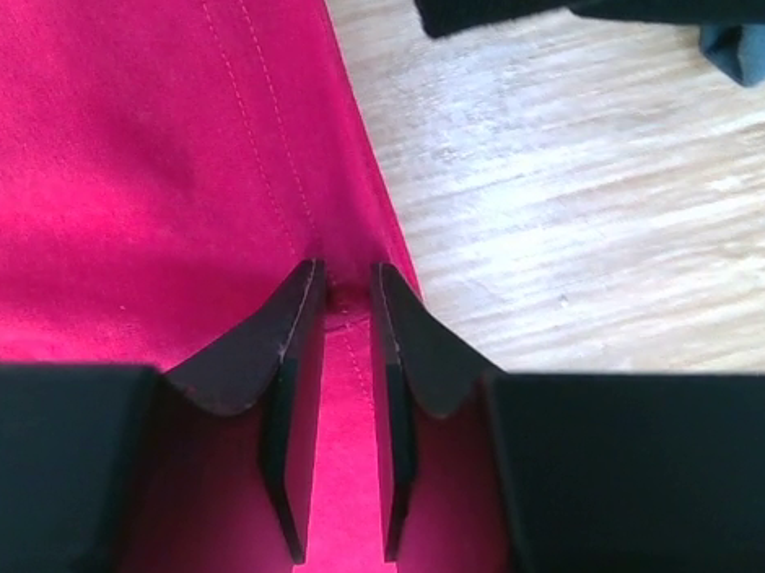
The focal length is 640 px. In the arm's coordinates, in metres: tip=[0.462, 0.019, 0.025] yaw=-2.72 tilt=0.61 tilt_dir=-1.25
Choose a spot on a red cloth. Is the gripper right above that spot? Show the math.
Red cloth: pixel (98, 129)
Where the gripper would land: (343, 274)
Error right in the image ≈ -0.051 m
Error up in the image ≈ 0.036 m
Image right, in the arm's axes = (cos(yaw), sin(yaw)) = (cos(-2.72), sin(-2.72)) = (-0.912, -0.409)
Image up, in the arm's axes = (-sin(yaw), cos(yaw)) = (0.409, -0.912)
Move = error right × image right + error up × image up = -0.051 × (-0.912, -0.409) + 0.036 × (0.409, -0.912) = (0.061, -0.012) m
Target = tip + move = (0.462, 0.019) + (0.061, -0.012) = (0.523, 0.007) m
Distance to move = √(0.061² + (-0.012)²) = 0.062 m
Lined up (within 0.02 m)? 0.062 ≥ 0.02, so no
